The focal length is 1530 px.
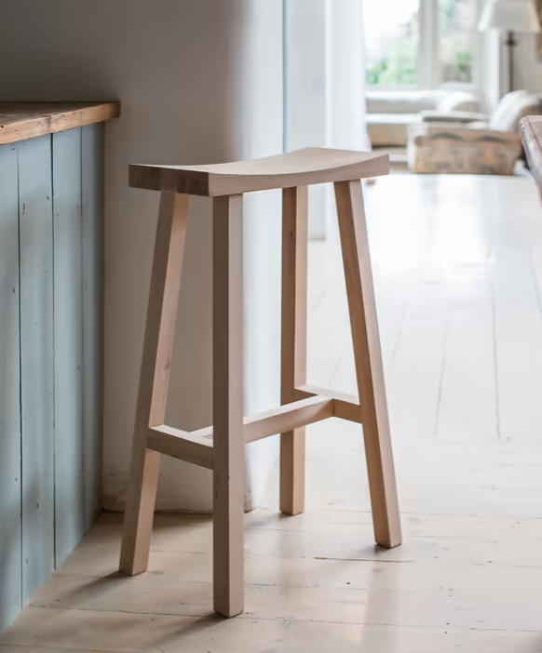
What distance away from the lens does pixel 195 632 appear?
2645 mm

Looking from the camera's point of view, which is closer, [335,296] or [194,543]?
[194,543]

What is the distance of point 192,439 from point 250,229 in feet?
2.50

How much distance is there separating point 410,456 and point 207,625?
1.40 metres

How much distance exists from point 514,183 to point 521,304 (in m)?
5.71

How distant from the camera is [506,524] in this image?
3.33 m

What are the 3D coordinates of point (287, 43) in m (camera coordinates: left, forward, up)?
(-0.09, 8.06, 1.49)

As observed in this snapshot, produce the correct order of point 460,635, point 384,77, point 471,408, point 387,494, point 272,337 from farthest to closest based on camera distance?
1. point 384,77
2. point 471,408
3. point 272,337
4. point 387,494
5. point 460,635

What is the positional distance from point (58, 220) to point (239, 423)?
57cm

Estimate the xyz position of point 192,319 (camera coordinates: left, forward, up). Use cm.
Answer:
(17, 333, 2)

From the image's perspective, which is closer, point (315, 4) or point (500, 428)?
point (500, 428)

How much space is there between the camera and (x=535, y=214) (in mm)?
9811

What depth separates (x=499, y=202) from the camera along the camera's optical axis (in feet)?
35.1

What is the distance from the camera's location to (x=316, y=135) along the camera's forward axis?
834 cm

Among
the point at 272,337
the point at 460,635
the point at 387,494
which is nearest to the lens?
the point at 460,635

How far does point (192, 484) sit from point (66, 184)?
0.83 metres

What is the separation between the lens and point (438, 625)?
267cm

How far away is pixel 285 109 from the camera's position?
827 cm

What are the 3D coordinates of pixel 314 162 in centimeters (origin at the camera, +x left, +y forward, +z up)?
(-8, 289, 31)

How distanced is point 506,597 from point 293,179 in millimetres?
871

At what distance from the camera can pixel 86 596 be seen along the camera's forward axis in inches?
112

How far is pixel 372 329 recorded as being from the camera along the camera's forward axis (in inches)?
118

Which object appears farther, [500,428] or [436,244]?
[436,244]
